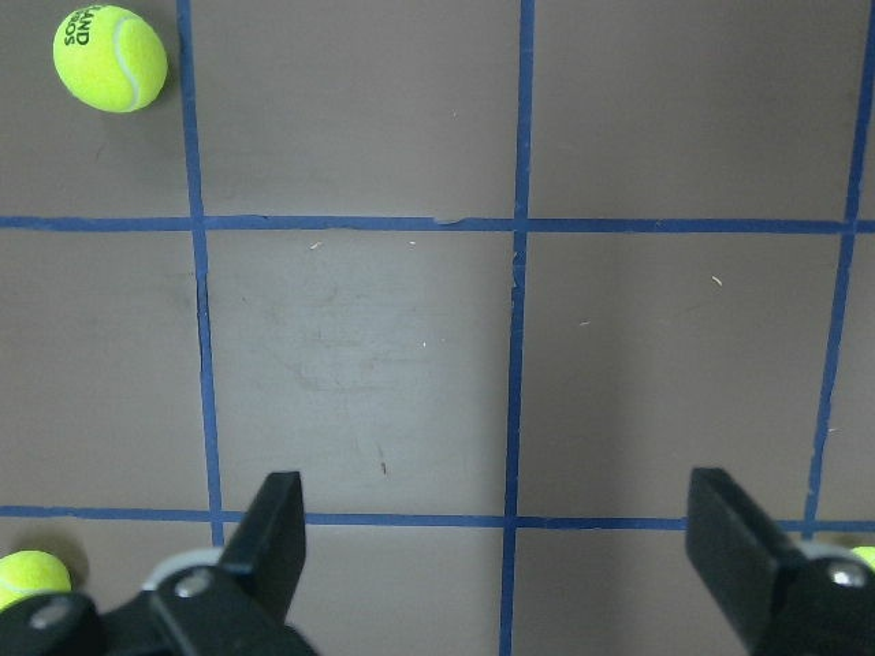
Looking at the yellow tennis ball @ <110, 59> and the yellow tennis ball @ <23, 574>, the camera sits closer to the yellow tennis ball @ <110, 59>.
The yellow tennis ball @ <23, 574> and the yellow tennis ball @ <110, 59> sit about 39.0 cm from each other.
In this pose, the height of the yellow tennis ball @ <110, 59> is 6.3 cm.
